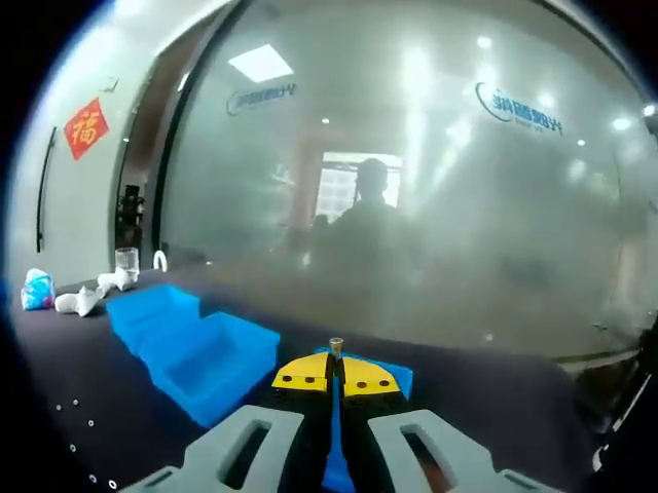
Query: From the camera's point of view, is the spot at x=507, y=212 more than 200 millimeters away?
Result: Yes
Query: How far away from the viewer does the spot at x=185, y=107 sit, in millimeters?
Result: Around 521 millimeters
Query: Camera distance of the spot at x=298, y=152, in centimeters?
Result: Around 41.6 centimeters
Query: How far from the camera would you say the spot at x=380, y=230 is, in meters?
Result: Around 0.388 meters
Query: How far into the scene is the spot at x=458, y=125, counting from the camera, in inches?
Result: Around 12.6 inches
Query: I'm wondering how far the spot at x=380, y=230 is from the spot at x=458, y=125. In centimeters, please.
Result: Around 26.1 centimeters
